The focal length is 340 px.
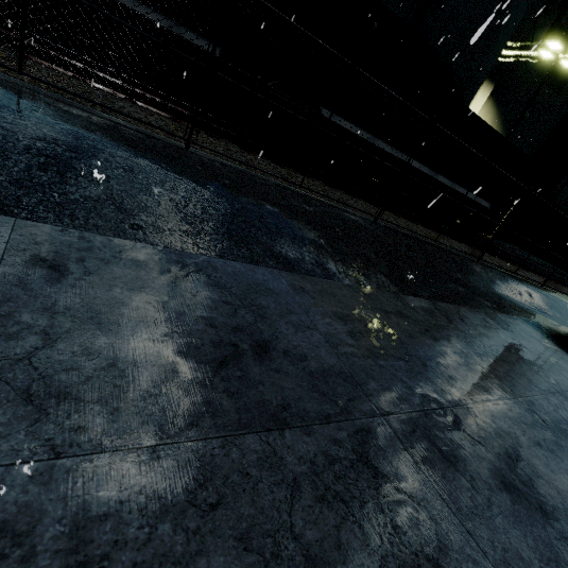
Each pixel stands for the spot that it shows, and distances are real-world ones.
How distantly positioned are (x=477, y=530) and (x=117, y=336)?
1.41 meters

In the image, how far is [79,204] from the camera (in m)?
2.89

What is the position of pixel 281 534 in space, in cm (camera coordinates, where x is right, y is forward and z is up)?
(0, 83, -64)

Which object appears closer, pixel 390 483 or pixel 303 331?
pixel 390 483

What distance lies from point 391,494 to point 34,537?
3.15 ft

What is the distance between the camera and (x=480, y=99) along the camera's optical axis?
70.8 ft

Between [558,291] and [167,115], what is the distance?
1429 centimetres

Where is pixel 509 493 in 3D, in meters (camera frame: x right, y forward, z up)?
(0.92, 1.30, -0.86)

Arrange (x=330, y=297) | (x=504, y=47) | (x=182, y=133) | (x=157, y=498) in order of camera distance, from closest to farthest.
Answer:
(x=157, y=498)
(x=330, y=297)
(x=182, y=133)
(x=504, y=47)

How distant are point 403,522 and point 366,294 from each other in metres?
1.85

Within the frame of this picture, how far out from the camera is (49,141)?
3.21 m

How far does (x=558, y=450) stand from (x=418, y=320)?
1.20 metres

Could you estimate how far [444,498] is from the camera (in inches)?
44.9

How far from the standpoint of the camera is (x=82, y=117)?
449cm

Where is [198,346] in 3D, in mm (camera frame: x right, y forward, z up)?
(-334, 1332, -250)

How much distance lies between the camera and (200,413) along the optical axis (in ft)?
3.47

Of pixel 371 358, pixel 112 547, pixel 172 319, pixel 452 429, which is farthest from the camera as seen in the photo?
pixel 371 358

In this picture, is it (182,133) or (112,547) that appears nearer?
(112,547)

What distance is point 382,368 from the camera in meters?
1.77

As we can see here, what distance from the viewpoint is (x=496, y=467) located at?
1414mm

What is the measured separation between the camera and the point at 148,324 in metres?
1.33

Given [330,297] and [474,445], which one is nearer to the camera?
[474,445]

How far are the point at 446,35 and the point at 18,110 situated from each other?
30.3m
